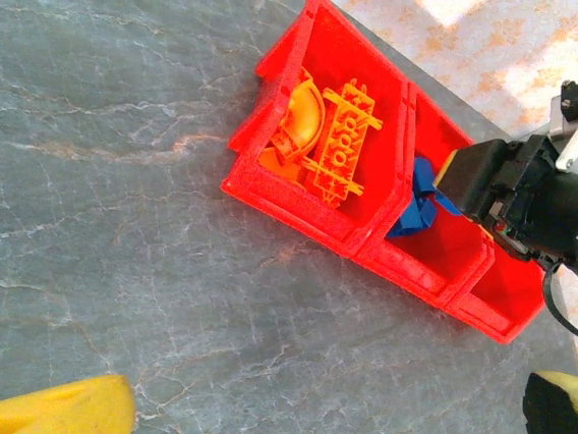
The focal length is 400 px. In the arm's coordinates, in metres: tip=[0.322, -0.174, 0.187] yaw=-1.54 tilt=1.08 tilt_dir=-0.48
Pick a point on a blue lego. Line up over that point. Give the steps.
Blue lego: pixel (419, 216)
Where the gripper would land: (113, 411)
Offset right in the image ~ 0.236 m
Offset up in the image ~ 0.181 m
Image right, in the arm's axes = (cos(yaw), sin(yaw)) = (cos(-1.54), sin(-1.54)) = (0.031, -1.000)
Image up, in the arm's axes = (-sin(yaw), cos(yaw)) = (1.000, 0.031)
Move = offset right * image right + offset up * image up = 0.236 * (0.031, -1.000) + 0.181 * (1.000, 0.031) = (0.188, -0.230) m
New position = tip + move = (0.322, -0.174) + (0.188, -0.230) = (0.510, -0.404) m
Length of the move = sqrt(0.188**2 + (-0.230)**2) = 0.297 m
Lined up before moving (within 0.02 m)? 0.297 >= 0.02, so no
